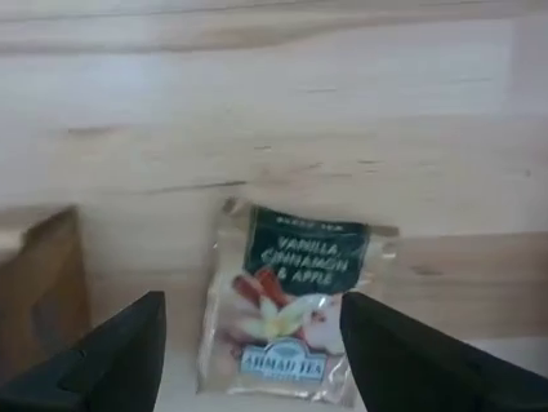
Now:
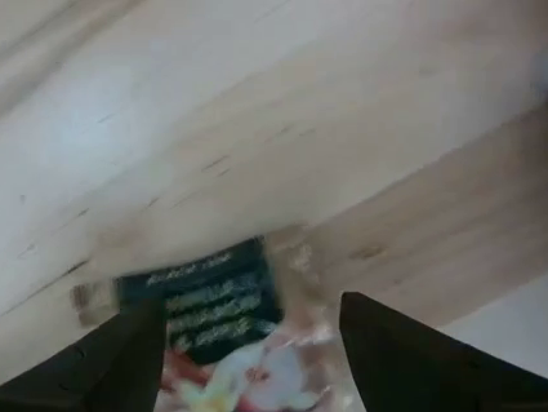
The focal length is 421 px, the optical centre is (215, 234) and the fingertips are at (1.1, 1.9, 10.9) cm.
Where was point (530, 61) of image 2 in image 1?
out of view
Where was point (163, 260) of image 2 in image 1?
[296, 209]
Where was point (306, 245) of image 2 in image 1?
[394, 246]
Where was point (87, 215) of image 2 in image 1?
[264, 151]
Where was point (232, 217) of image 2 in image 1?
[361, 203]
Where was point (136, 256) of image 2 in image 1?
[280, 197]
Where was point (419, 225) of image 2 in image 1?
[464, 269]
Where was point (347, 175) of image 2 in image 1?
[442, 213]
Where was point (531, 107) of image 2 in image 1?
out of view
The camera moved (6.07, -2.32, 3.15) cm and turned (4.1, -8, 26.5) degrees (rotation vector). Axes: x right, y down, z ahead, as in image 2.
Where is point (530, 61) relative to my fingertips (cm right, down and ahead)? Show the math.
Match in image 1: out of view, so can't triangulate
Estimated depth ≈ 10.9 cm
Right of the camera = (x − centre x) × depth ÷ focal length = (530 − 215) × 10.9 ÷ 421 = 8.2 cm
Down from the camera = (y − centre y) × depth ÷ focal length = (61 − 234) × 10.9 ÷ 421 = -4.5 cm
Offset = (right, down, depth) − fingertips = (8.2, -4.5, 10.9) − (1.1, 1.9, 10.9) = (7.1, -6.4, 0.0) cm
Between the fingers? no
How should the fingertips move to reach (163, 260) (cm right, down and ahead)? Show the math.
Match in image 1: (296, 209)
Lens distortion: small
Corrected for the turn = (296, 209) rotated by (-4.1, 8, -26.5) degrees = (343, 190)
Parallax in x = 343 − 163 = 180 px
Pixels from centre = 343 − 215 = 128 px
Depth = (focal length × move right − pixels from centre × move ahead) ÷ parallax = (421 × 6.07 − 128 × 3.15) ÷ 180 = (2555.47 − 403.2) ÷ 180 = 2152.27 ÷ 180 = 12.0 cm
Right of the camera = (x − centre x) × depth ÷ focal length = (163 − 215) × 12.0 ÷ 421 = -1.5 cm
Down from the camera = (y − centre y) × depth ÷ focal length = (260 − 234) × 12.0 ÷ 421 = 0.7 cm
Offset = (right, down, depth) − fingertips = (-1.5, 0.7, 12.0) − (1.1, 1.9, 10.9) = (-2.6, -1.2, 1.1) cm
Between the fingers? maybe
